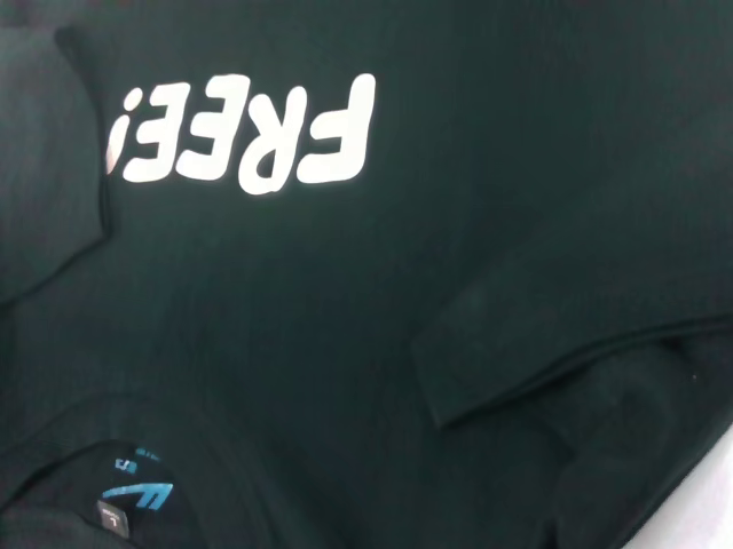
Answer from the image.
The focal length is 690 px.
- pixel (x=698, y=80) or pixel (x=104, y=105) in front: pixel (x=698, y=80)
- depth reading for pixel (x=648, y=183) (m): 0.217
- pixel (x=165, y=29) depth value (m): 0.381
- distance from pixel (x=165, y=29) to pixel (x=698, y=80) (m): 0.279
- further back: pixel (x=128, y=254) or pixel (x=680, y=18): pixel (x=128, y=254)
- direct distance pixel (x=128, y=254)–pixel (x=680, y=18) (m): 0.262
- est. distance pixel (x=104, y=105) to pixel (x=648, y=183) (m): 0.302
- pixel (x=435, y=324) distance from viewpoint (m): 0.246
